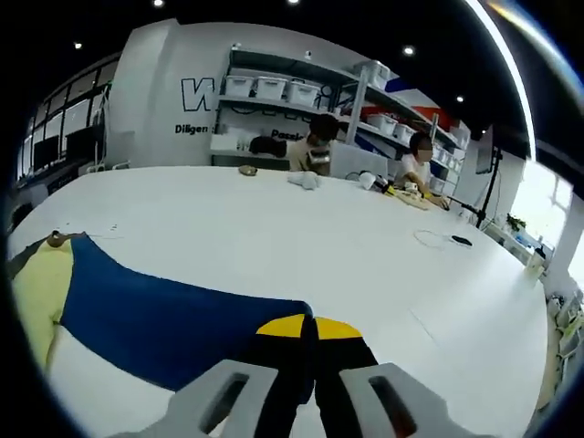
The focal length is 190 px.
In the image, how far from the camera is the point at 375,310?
0.734ft

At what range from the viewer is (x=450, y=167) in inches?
113.69

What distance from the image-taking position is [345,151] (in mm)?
1028

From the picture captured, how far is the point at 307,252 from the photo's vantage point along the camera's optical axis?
0.321 m

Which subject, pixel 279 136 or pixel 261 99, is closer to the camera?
pixel 261 99

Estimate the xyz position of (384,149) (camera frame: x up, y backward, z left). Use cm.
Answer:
(135.8, -287.6, -138.1)

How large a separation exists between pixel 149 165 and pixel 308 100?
209.4 cm

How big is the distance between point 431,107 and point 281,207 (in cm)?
432.5

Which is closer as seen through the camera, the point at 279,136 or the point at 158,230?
the point at 158,230

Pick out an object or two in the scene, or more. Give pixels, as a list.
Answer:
- back wall (155, 82)

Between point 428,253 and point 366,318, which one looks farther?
point 428,253

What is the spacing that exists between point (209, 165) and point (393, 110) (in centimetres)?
283.2

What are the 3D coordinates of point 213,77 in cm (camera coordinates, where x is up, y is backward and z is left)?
(185.5, -161.0, 109.0)

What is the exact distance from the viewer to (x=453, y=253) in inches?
17.37

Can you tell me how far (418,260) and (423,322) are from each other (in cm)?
18.8

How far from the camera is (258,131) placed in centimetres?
217.9

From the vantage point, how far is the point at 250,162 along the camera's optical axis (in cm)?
207.7

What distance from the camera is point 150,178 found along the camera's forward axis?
52.2 cm
